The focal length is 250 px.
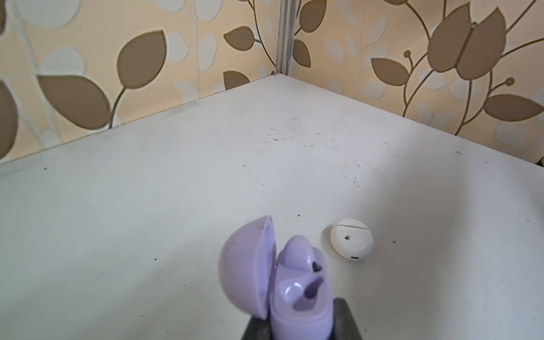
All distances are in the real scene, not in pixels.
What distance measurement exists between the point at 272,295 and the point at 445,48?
0.698m

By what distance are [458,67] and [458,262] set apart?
0.486m

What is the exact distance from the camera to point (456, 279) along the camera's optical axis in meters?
0.257

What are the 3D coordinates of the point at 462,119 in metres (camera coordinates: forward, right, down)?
(0.581, 0.489, -0.122)

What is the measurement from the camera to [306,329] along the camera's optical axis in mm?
72

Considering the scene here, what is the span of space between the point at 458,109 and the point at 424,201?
379 mm

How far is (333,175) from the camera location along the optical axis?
390 mm

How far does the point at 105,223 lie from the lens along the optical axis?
0.297 meters

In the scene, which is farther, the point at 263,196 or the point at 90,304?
the point at 263,196

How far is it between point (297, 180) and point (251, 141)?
12.5 centimetres

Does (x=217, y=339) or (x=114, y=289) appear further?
(x=114, y=289)

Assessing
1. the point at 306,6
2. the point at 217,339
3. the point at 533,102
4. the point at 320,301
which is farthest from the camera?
the point at 306,6

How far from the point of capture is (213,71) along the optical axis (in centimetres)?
61.6

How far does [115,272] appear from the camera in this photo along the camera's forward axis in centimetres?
25.3

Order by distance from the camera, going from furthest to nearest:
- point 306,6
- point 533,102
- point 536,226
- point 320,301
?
point 306,6 > point 533,102 > point 536,226 > point 320,301

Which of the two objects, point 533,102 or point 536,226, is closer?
point 536,226

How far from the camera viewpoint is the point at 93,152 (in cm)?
39.6

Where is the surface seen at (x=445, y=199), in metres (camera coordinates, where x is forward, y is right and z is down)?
(0.363, 0.276, 0.044)

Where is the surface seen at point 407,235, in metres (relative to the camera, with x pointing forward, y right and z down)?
(0.304, 0.178, 0.079)

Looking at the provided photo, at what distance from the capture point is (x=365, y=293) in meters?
0.242

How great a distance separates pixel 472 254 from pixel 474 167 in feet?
0.794

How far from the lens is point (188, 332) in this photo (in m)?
0.214

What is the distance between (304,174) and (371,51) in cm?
46.3
